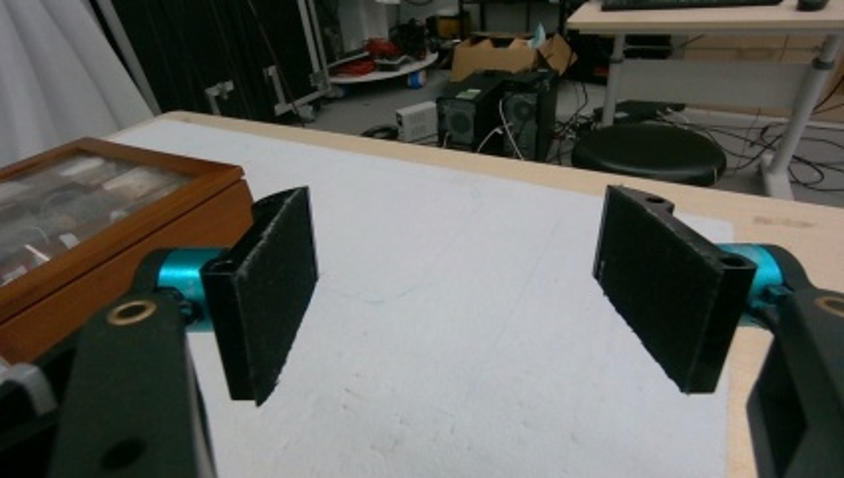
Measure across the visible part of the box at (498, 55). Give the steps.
Physical size: about 70.2 cm
Opposite edges: (455, 58), (570, 51)
Size in pixels = sqrt((570 - 455)^2 + (58 - 51)^2) = 115 px
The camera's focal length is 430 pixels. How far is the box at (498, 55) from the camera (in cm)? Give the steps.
Depth = focal length * physical size / size in pixels = 430 * 70.2 / 115 = 262.5 cm
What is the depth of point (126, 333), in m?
0.06
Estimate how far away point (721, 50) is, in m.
1.67
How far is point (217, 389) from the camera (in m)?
0.26
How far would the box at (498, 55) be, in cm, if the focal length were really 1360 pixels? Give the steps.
Depth = focal length * physical size / size in pixels = 1360 * 70.2 / 115 = 830.2 cm
